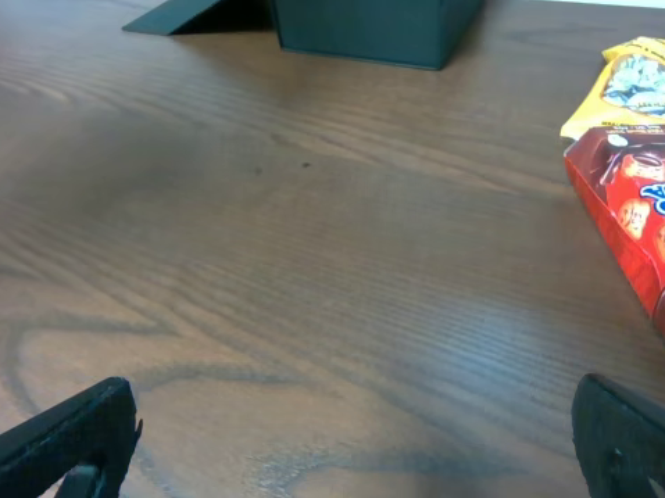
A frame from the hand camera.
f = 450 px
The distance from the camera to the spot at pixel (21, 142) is 0.427 m.
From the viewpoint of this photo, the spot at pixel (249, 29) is 0.540 m away.
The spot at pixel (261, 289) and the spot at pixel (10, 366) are 0.150 m apart.
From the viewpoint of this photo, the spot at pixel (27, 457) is 0.067 m away.
